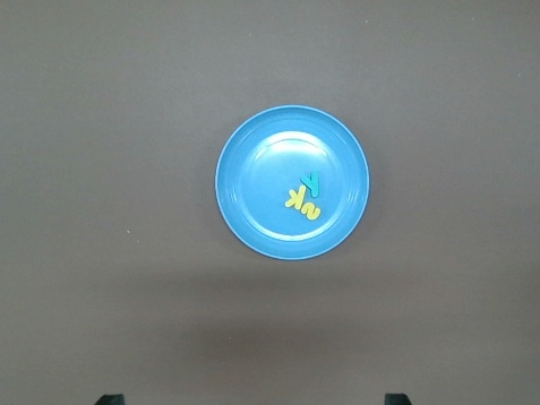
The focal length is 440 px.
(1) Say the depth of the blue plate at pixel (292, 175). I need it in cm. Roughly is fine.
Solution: 58 cm
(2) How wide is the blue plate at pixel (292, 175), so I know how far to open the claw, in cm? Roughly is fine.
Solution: 20 cm
